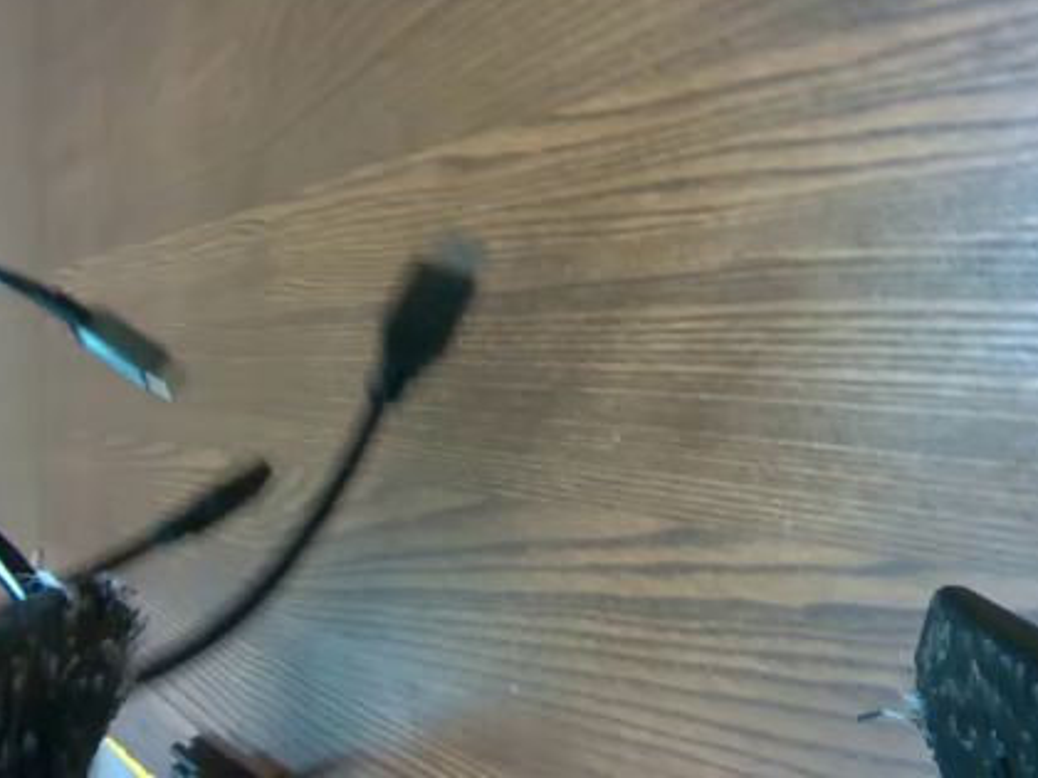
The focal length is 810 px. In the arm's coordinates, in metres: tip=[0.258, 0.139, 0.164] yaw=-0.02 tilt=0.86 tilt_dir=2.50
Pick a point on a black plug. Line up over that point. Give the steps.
Black plug: pixel (438, 282)
Going straight down, the gripper lands at: (966, 471)
Gap right in the image: about -0.232 m
Gap up in the image: about 0.065 m
Image right, in the arm's axes = (cos(yaw), sin(yaw)) = (cos(-0.02), sin(-0.02)) = (1.000, -0.020)
Image up, in the arm's axes = (-sin(yaw), cos(yaw)) = (0.020, 1.000)
Move = gap right * image right + gap up * image up = -0.232 * (1.000, -0.020) + 0.065 * (0.020, 1.000) = (-0.231, 0.070) m
New position = tip + move = (0.258, 0.139) + (-0.231, 0.070) = (0.027, 0.209) m
Length of the move = sqrt((-0.231)^2 + 0.070^2) = 0.241 m
Lined up to begin with (within 0.02 m)? 0.241 >= 0.02, so no
